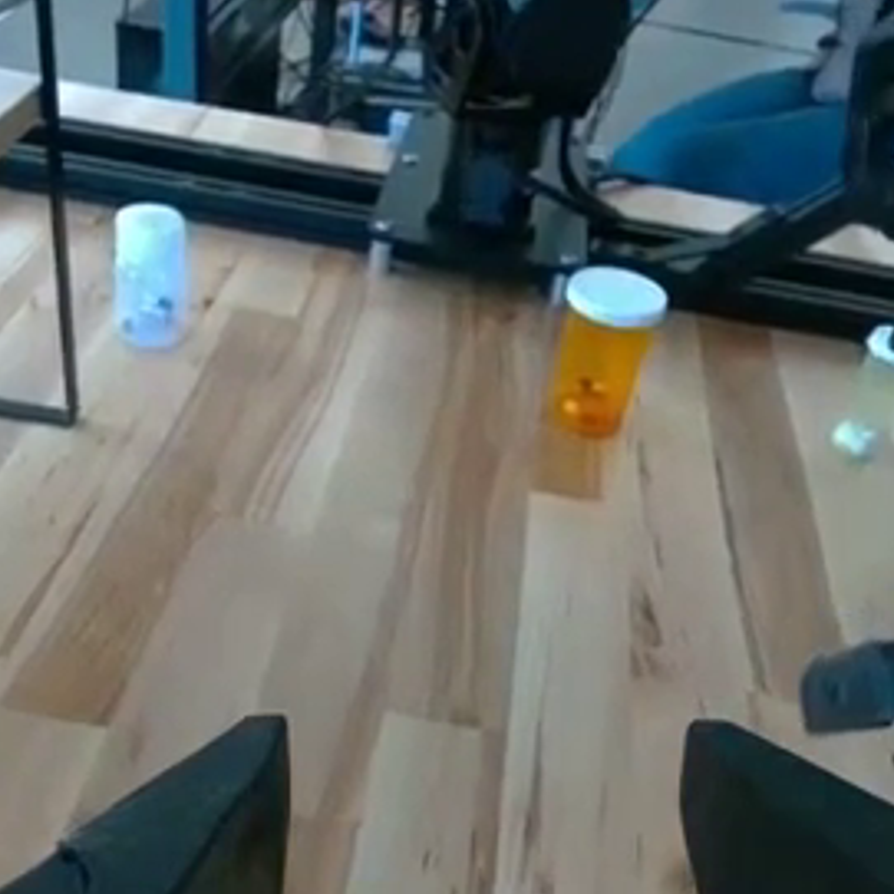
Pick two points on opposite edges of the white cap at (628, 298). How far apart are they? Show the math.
Real size ~ 4.7 cm
Opposite edges: (565, 298), (664, 298)
Size in the image = 664 - 565 = 99 px
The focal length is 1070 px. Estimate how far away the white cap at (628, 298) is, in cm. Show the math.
Distance from the camera = focal length * real size / size in the image = 1070 * 4.7 / 99 = 50.8 cm
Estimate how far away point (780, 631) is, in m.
0.43
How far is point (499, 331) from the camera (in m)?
0.58
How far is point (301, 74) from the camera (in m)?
2.56
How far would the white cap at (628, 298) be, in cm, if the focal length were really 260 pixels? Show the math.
Distance from the camera = focal length * real size / size in the image = 260 * 4.7 / 99 = 12.3 cm
